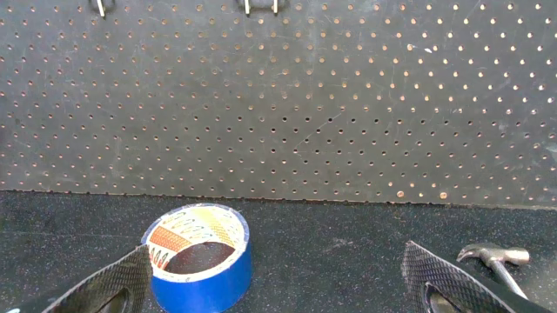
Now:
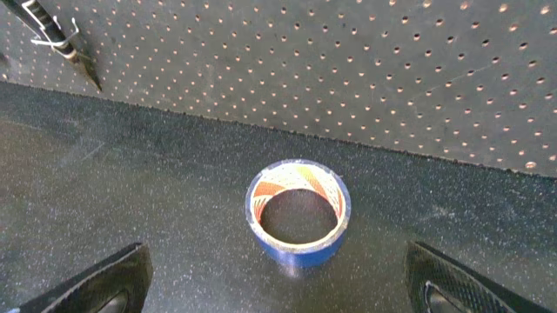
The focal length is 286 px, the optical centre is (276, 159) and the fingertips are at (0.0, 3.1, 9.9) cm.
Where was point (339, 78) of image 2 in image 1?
[234, 137]
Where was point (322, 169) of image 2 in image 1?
[222, 208]
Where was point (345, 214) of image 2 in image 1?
[243, 240]
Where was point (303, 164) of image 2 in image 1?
[203, 207]
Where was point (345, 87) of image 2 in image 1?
[240, 144]
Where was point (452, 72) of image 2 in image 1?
[317, 121]
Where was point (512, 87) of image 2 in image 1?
[361, 128]
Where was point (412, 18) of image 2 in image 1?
[277, 83]
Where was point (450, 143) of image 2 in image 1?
[337, 185]
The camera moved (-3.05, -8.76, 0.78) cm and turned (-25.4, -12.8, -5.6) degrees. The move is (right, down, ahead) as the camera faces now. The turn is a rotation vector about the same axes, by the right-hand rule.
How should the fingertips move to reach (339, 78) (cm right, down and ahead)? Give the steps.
Same point in image 1: (234, 137)
Lens distortion: small
Corrected for the turn = (234, 137) rotated by (25.4, 12.8, 5.6) degrees = (307, -6)
Shift in y = -6 − 78 = -84 px
Pixels from centre = -6 − 159 = -165 px
Depth = (focal length × move down − pixels from centre × move ahead) / shift = (286 × (-8.76) − (-165) × 0.78) / (-84) = (-2505.36 − (-128.7)) / (-84) = -2376.66 / (-84) = 28.3 cm
Right of the camera = (x − centre x) × depth / focal length = (339 − 276) × 28.3 / 286 = 6.2 cm
Down from the camera = (y − centre y) × depth / focal length = (78 − 159) × 28.3 / 286 = -8.0 cm
Offset = (right, down, depth) − fingertips = (6.2, -8.0, 28.3) − (0.0, 3.1, 9.9) = (6.2, -11.1, 18.4) cm
Is that point where the fingertips would close? no
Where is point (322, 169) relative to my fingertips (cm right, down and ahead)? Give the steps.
Same point in image 1: (222, 208)
Lens distortion: small
Corrected for the turn = (222, 208) rotated by (25.4, 12.8, 5.6) degrees = (289, 76)
Shift in y = 76 − 169 = -93 px
Pixels from centre = 76 − 159 = -83 px
Depth = (focal length × move down − pixels from centre × move ahead) / shift = (286 × (-8.76) − (-83) × 0.78) / (-93) = (-2505.36 − (-64.74)) / (-93) = -2440.62 / (-93) = 26.2 cm
Right of the camera = (x − centre x) × depth / focal length = (322 − 276) × 26.2 / 286 = 4.2 cm
Down from the camera = (y − centre y) × depth / focal length = (169 − 159) × 26.2 / 286 = 0.9 cm
Offset = (right, down, depth) − fingertips = (4.2, 0.9, 26.2) − (0.0, 3.1, 9.9) = (4.2, -2.2, 16.3) cm
Is that point where the fingertips would close? no
